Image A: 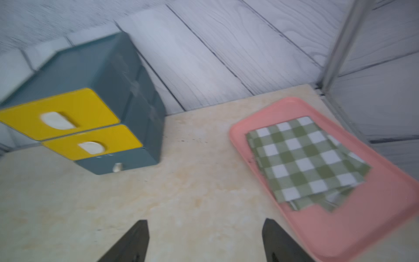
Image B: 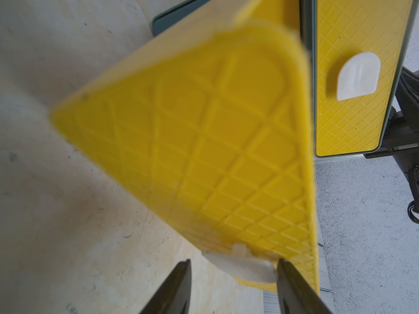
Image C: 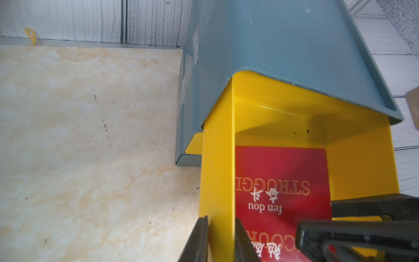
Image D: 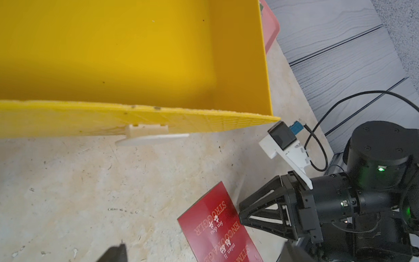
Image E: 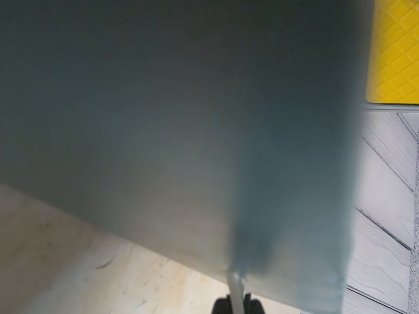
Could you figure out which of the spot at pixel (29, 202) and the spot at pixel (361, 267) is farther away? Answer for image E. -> The spot at pixel (361, 267).
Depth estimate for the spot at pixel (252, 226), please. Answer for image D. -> 33.3 cm.
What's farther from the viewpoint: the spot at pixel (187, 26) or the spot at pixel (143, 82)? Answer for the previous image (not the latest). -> The spot at pixel (187, 26).
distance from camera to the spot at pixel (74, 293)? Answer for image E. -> 9.0 cm.
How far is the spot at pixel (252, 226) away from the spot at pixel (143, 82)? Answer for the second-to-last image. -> 25.8 cm.
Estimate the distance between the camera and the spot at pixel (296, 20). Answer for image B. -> 15.9 cm.
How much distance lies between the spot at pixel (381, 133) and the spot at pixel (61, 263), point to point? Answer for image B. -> 30.0 cm.
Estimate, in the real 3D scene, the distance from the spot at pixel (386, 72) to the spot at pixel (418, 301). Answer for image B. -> 63.7 cm.
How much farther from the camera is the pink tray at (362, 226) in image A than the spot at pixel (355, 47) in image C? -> 6.5 cm.
